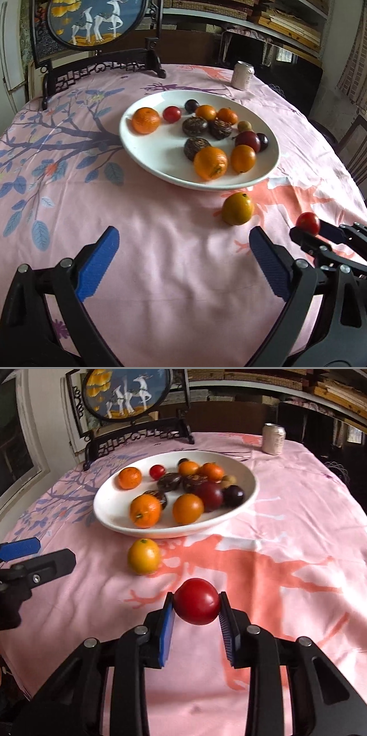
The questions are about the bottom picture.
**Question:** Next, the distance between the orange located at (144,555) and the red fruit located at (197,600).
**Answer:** 8.1 cm

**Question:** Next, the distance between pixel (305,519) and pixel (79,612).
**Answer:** 31.5 cm

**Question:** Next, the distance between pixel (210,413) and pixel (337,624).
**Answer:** 130.0 cm

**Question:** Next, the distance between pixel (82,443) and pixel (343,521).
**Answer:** 179.5 cm

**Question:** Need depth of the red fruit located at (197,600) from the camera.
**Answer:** 10.3 cm

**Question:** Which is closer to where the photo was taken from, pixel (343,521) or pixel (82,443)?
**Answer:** pixel (343,521)

